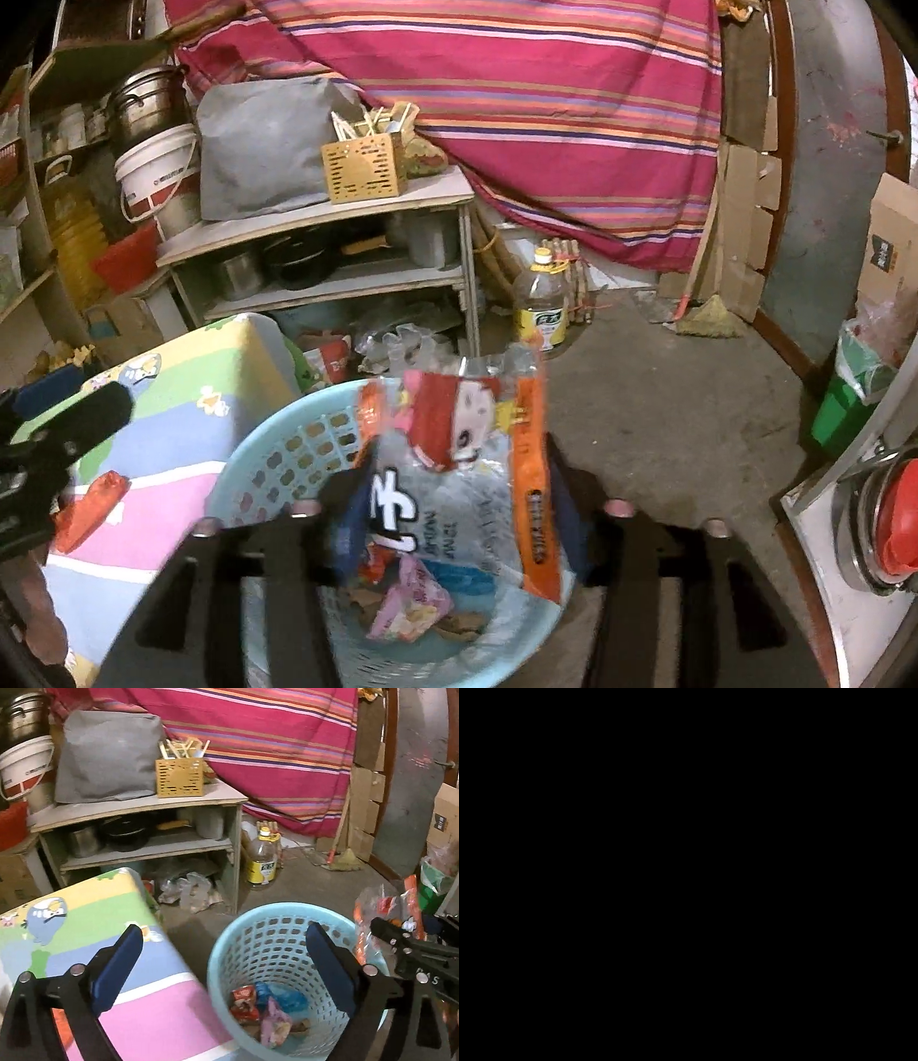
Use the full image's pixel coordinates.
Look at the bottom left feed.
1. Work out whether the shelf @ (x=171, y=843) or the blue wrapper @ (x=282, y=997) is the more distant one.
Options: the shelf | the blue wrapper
the shelf
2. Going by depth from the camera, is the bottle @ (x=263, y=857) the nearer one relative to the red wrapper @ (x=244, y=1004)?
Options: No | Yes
No
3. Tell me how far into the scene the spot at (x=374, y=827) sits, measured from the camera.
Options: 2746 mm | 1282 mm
1282 mm
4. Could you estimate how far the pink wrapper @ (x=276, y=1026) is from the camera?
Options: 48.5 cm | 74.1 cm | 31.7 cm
31.7 cm
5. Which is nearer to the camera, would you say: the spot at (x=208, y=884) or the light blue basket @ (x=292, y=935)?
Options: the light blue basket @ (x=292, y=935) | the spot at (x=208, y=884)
the light blue basket @ (x=292, y=935)
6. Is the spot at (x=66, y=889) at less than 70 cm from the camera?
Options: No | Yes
Yes
